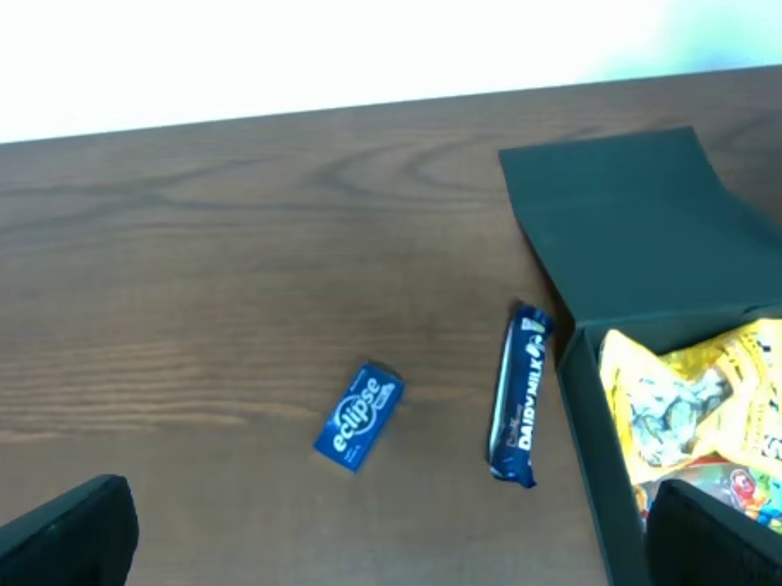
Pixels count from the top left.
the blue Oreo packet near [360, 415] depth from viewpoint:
431 millimeters
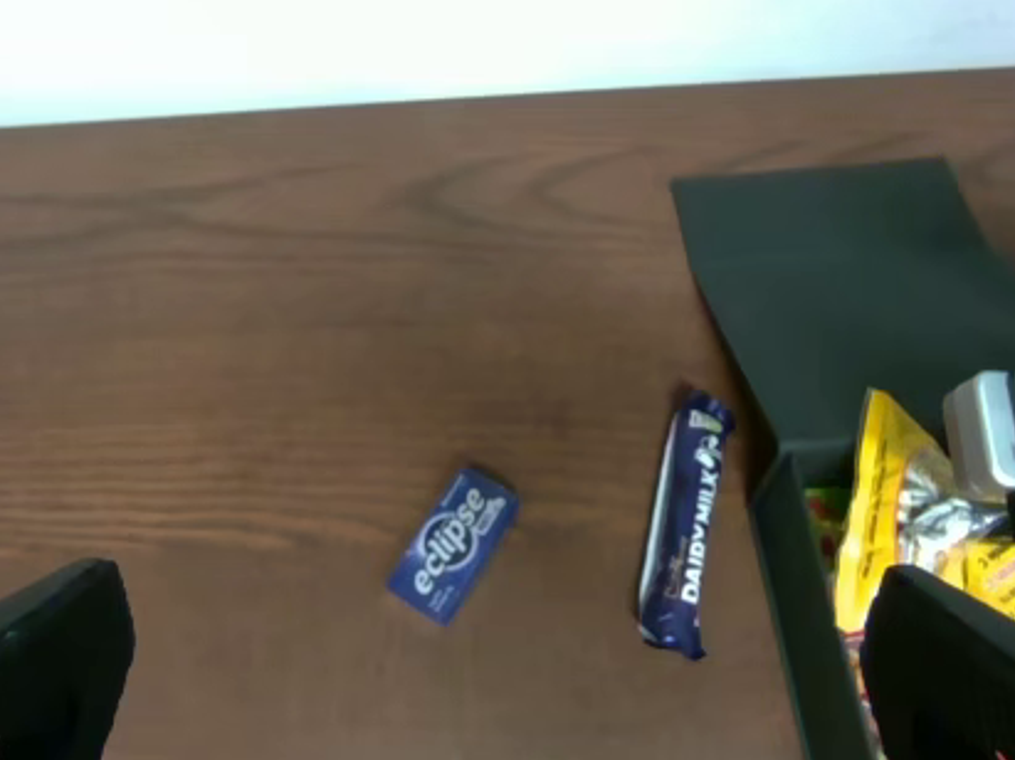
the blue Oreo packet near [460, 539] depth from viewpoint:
432 millimeters
